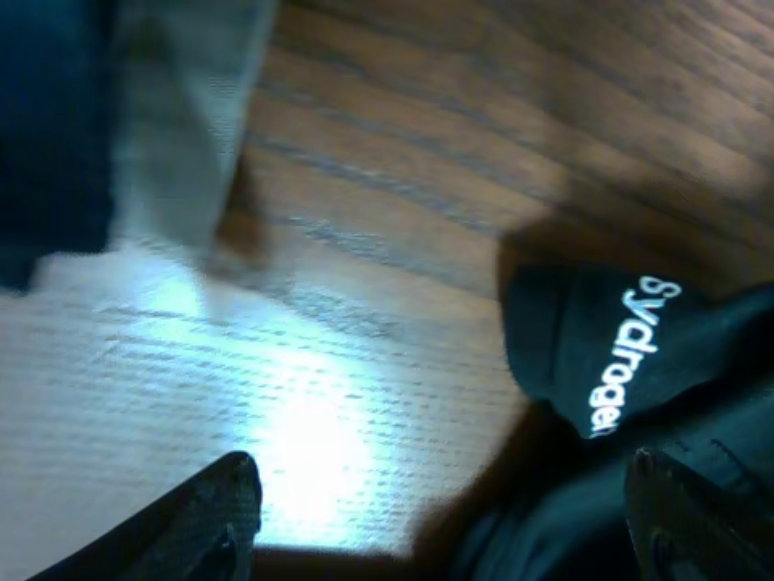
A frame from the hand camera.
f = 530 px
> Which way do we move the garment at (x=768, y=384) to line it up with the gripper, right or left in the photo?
left
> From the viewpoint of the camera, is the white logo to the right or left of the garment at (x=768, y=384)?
left
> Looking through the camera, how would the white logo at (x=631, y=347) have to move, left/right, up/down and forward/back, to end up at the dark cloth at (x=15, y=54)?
5 inches to the left, 2 inches up and 1 inch back
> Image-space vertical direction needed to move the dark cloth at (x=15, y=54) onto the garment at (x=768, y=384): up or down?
down
